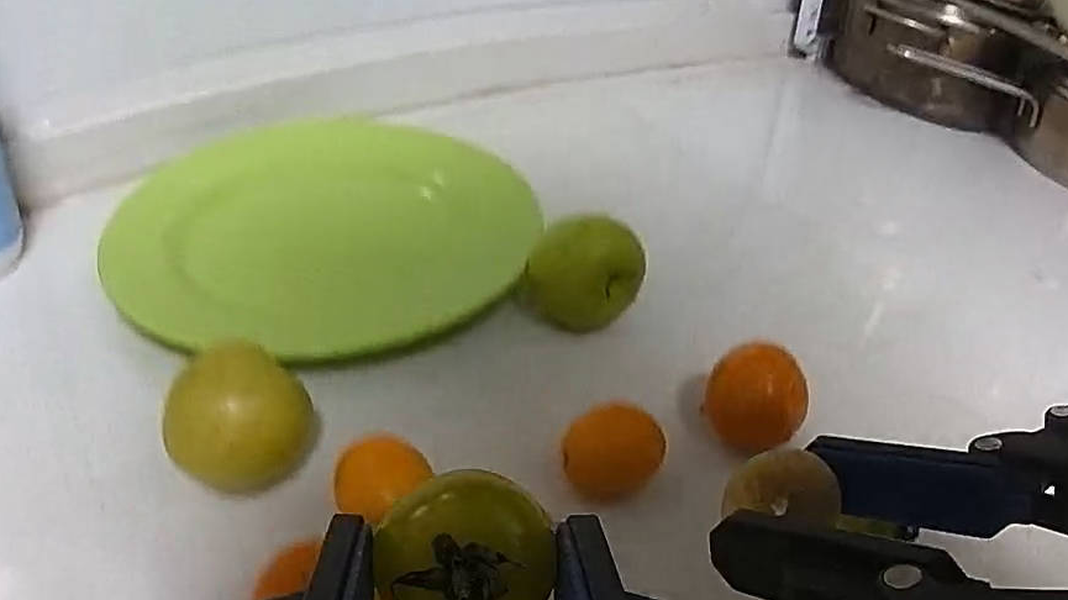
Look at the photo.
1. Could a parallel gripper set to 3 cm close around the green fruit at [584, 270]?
No
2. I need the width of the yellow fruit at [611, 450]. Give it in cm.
3.6 cm
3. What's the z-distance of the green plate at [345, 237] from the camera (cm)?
37.9 cm
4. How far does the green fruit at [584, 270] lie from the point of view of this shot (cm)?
30.6 cm
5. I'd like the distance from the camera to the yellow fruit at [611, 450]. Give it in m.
0.245 m
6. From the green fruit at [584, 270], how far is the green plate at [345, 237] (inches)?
5.2 in
